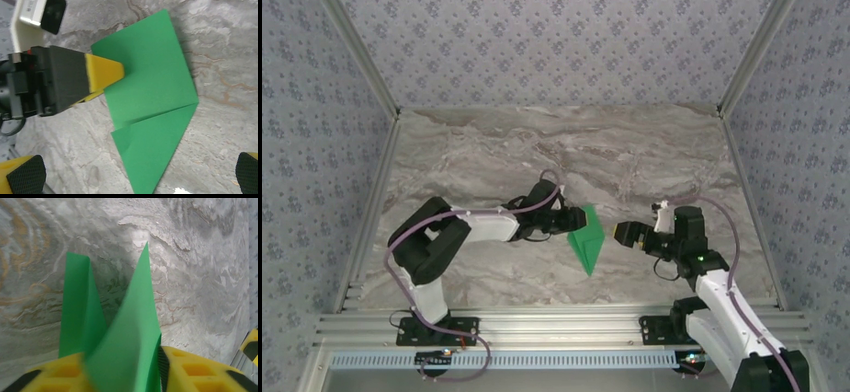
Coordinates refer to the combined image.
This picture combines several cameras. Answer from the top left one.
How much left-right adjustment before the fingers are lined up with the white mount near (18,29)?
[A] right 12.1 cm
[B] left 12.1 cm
B
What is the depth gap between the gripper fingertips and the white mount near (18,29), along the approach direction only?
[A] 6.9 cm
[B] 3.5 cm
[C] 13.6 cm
C
